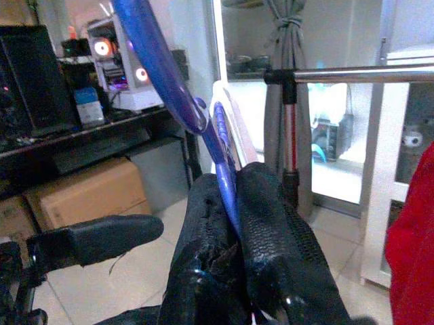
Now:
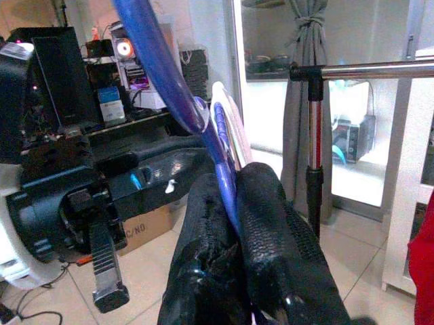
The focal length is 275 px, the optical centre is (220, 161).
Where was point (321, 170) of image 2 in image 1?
[296, 172]
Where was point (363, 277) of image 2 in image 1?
[343, 273]
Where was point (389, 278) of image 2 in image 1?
[367, 273]
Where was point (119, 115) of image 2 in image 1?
[97, 116]
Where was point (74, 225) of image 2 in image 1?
moved
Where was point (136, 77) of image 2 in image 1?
[115, 77]
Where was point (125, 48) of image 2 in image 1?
[102, 47]
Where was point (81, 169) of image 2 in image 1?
moved
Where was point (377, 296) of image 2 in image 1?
[356, 291]
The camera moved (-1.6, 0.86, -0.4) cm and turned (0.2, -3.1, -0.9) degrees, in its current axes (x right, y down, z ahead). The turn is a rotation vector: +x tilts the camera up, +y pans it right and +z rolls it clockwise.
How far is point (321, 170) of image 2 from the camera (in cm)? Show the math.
Same point in image 1: (296, 172)
Lens distortion: small
With the camera's turn undone = (296, 172) rotated by (-0.2, 3.1, 0.9) degrees = (312, 174)
Disparity in x = 312 - 321 = -9 px, too small to triangulate
Estimated depth: about 56.9 cm
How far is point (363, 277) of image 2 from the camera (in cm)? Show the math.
Same point in image 1: (343, 273)
Lens distortion: small
With the camera's turn undone = (343, 273) rotated by (-0.2, 3.1, 0.9) degrees = (360, 279)
Disparity in x = 360 - 363 = -3 px, too small to triangulate
Estimated depth: about 107.7 cm
